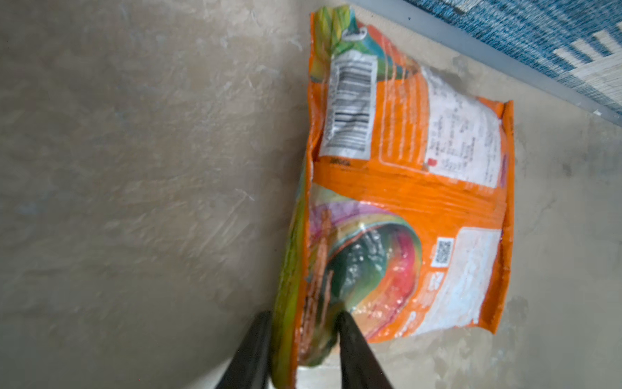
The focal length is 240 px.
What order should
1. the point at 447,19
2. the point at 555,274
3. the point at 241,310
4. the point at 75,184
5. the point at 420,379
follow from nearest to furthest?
the point at 75,184, the point at 241,310, the point at 420,379, the point at 447,19, the point at 555,274

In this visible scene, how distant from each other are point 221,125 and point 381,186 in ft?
0.212

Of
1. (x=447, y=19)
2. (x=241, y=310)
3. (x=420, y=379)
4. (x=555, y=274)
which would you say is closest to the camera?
(x=241, y=310)

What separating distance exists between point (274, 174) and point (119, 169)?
53mm

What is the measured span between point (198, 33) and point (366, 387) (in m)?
0.121

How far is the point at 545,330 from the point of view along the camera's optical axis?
0.745 feet

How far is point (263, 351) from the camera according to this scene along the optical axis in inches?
2.84

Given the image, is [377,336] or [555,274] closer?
[377,336]

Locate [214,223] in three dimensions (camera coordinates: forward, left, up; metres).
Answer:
(0.088, 0.037, -0.010)

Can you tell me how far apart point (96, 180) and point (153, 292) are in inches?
1.52

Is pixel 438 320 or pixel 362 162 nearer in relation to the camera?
pixel 362 162

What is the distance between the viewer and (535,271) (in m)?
0.219

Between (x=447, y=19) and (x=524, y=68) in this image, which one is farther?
(x=524, y=68)

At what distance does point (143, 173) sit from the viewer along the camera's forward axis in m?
0.077

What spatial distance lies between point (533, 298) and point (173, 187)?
0.964 feet

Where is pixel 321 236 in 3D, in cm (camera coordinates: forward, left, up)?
(8.1, -0.3, -1.4)

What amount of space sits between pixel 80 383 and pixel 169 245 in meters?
0.044

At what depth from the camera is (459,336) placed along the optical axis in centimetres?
16.2

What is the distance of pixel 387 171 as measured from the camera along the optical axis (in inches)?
3.45

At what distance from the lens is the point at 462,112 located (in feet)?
0.352

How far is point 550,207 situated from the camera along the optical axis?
0.784 ft

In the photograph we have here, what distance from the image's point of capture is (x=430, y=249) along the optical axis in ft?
0.326

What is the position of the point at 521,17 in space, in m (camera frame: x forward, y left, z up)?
(0.200, -0.176, 0.138)
